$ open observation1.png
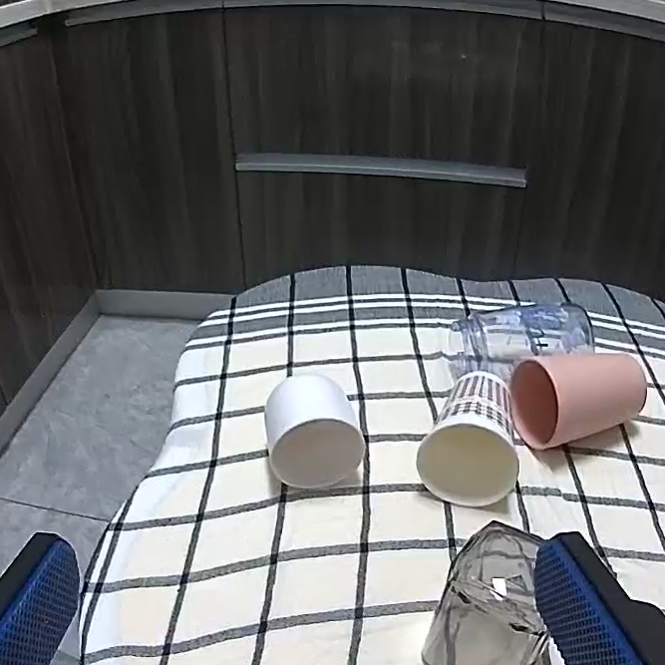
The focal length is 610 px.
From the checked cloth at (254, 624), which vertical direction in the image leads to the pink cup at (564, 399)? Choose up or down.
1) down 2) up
2
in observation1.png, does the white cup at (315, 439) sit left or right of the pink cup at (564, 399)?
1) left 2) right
1
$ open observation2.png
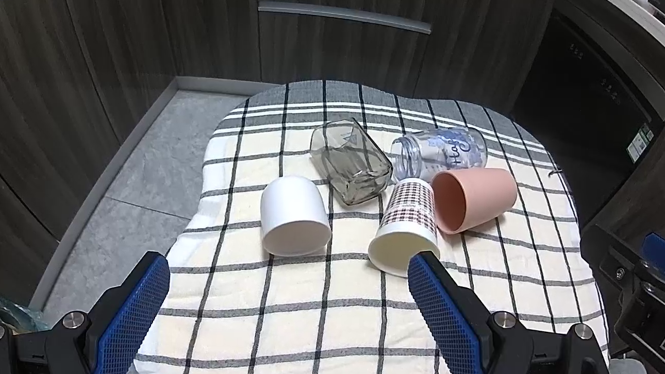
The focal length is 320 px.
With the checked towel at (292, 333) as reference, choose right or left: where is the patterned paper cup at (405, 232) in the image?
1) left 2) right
2
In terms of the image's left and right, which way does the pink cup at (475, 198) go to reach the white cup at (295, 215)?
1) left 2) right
1
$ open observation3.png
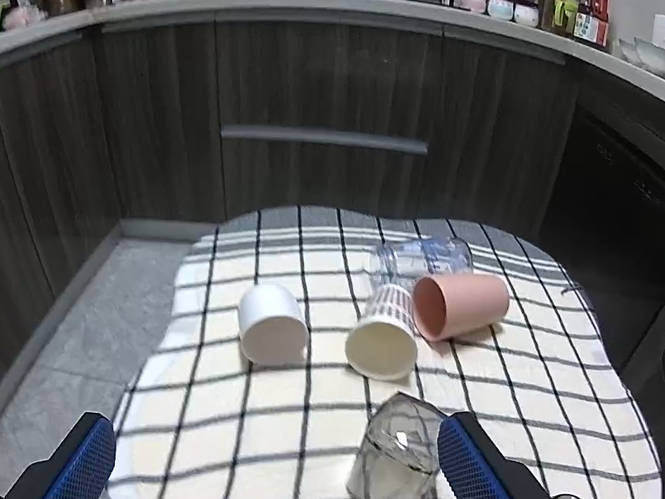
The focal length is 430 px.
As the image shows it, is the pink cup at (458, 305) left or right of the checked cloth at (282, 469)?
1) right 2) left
1
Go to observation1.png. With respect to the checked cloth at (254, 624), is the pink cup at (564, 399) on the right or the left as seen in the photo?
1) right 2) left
1
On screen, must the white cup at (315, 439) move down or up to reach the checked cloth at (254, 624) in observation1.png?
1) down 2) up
1
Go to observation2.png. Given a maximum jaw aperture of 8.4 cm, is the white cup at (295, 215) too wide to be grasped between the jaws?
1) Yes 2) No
2
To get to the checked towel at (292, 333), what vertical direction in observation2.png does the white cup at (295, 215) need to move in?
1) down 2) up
1
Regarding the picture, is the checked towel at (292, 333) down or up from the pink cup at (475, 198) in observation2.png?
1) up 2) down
2
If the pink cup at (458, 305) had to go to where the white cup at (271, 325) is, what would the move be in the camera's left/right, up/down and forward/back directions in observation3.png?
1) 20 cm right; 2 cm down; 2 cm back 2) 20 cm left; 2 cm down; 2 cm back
2
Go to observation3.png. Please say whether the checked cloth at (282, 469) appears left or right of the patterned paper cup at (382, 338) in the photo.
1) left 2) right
1
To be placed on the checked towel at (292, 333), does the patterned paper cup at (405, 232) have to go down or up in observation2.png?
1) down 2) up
1
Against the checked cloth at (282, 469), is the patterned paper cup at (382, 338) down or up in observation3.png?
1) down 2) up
2
